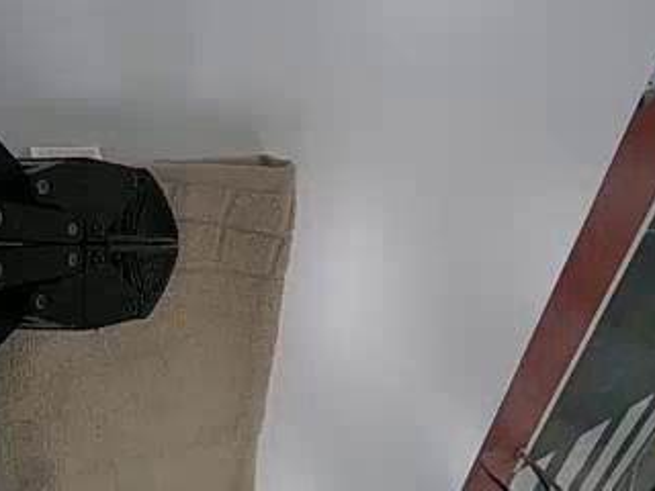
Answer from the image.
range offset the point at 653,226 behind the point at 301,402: 232.8cm
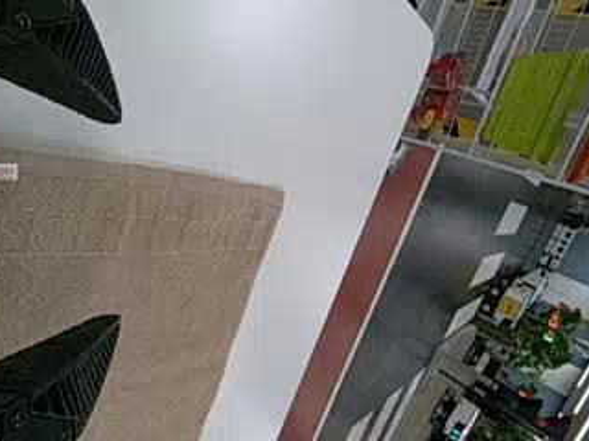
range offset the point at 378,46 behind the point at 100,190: 17.8cm
